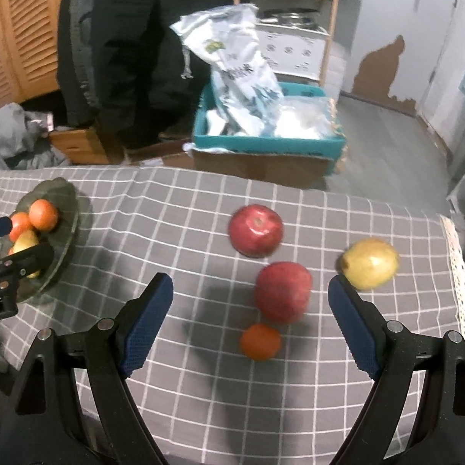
If this camera image were flipped horizontally twice, which side of the yellow pear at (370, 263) would the red apple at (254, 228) be on: right or left? Left
To set a block down between the red apple and the yellow pear in the image, which side of the red apple should it go on, left or right? Right
